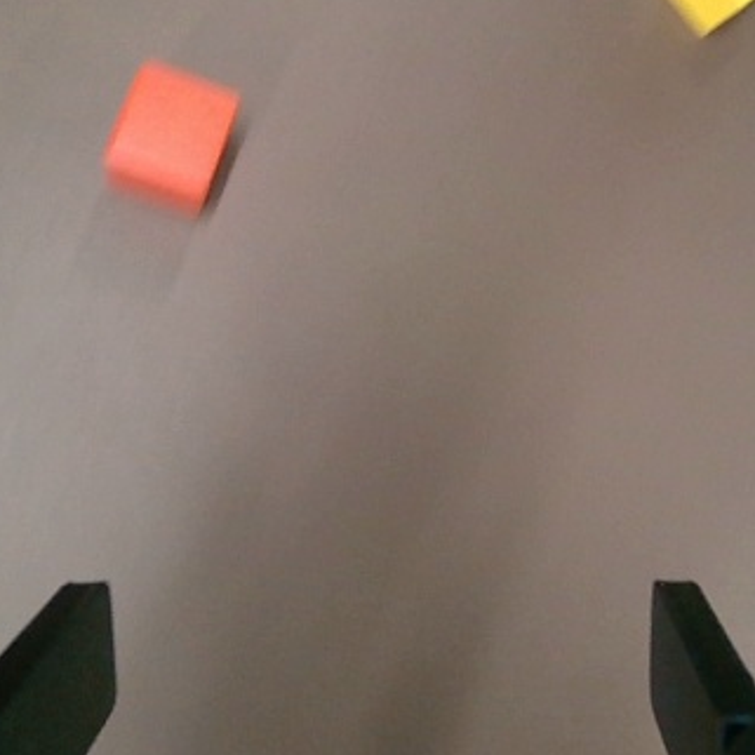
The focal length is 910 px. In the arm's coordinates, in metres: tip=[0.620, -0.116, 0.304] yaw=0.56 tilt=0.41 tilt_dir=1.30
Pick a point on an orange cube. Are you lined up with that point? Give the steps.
Orange cube: at (165, 147)
Spot straight below the gripper: (233, 493)
Offset right in the picture ≈ -0.040 m
Offset up in the picture ≈ 0.168 m
Picture right, in the arm's axes = (cos(yaw), sin(yaw)) = (cos(0.56), sin(0.56)) = (0.847, 0.531)
Picture up, in the arm's axes = (-sin(yaw), cos(yaw)) = (-0.531, 0.847)
Move = offset right * picture right + offset up * picture up = -0.040 * (0.847, 0.531) + 0.168 * (-0.531, 0.847) = (-0.123, 0.121) m
Goal = tip + move = (0.620, -0.116) + (-0.123, 0.121) = (0.497, 0.005) m
Length of the move = sqrt((-0.123)^2 + 0.121^2) = 0.173 m
Lined up (within 0.02 m)? 0.173 >= 0.02, so no
